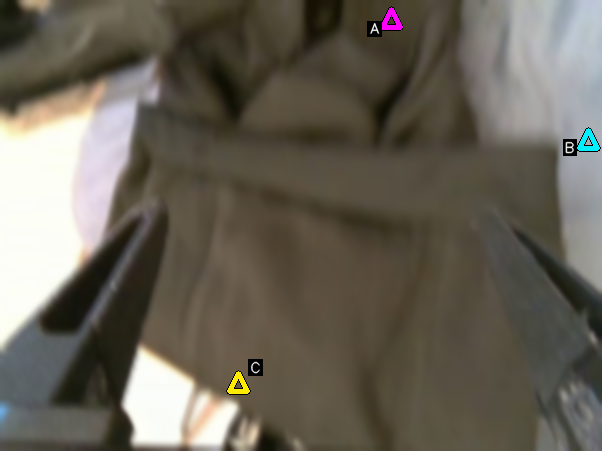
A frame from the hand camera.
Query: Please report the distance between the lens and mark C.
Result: 12.5 inches
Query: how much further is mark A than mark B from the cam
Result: 2.2 inches
